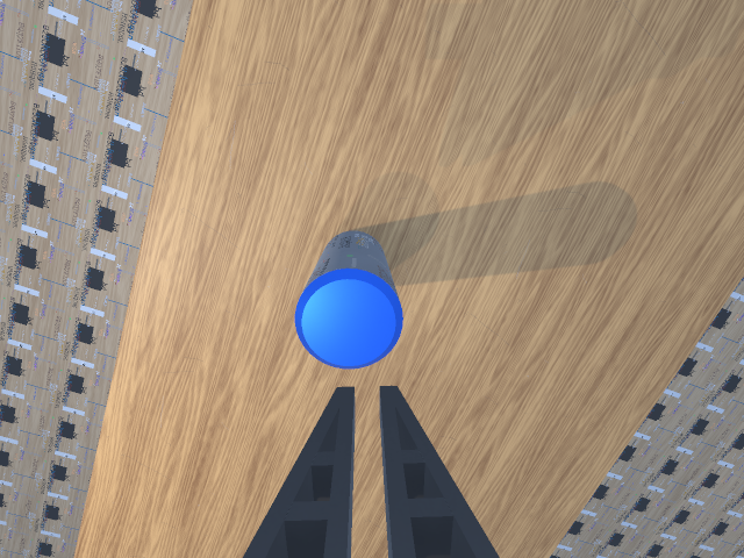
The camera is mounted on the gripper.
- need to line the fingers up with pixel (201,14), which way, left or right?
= left
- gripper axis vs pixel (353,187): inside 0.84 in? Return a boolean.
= false
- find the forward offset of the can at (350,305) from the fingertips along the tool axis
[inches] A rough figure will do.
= 3
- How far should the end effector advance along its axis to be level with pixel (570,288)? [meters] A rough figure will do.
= 0.21
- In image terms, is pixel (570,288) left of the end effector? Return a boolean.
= false
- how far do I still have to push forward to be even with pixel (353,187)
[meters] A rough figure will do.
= 0.21
